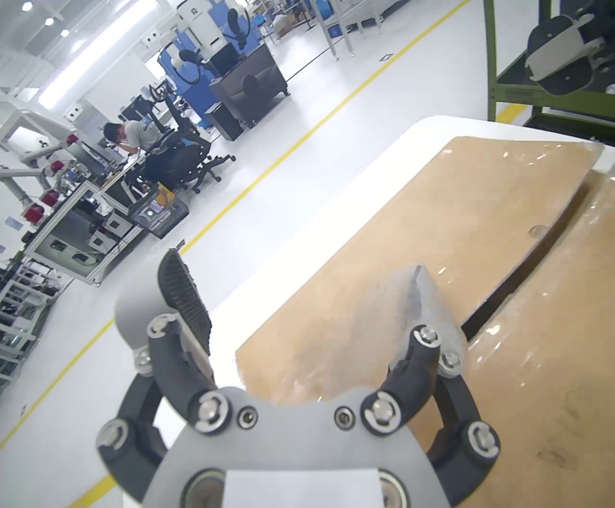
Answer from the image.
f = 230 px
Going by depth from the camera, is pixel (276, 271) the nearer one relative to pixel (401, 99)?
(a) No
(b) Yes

(b)

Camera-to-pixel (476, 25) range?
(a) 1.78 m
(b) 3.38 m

(a)

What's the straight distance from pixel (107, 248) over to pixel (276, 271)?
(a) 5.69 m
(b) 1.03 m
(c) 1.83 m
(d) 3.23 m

(d)

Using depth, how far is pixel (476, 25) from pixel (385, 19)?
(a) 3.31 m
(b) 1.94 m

(b)

